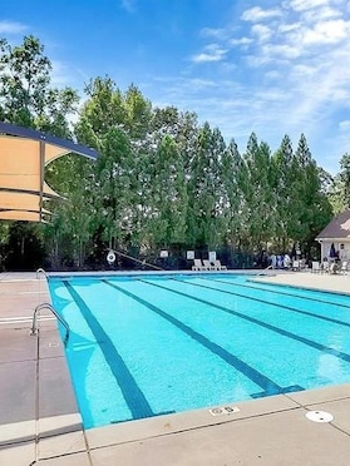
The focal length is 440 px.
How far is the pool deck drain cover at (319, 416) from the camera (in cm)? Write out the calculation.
Opposite edges: (305, 416), (333, 417)
Physical span: about 22.8 cm
Apparent span = sqrt((333 - 305)^2 + (417 - 416)^2) = 28 px
Depth = focal length * physical span / apparent span = 440 * 22.8 / 28 = 358.3 cm
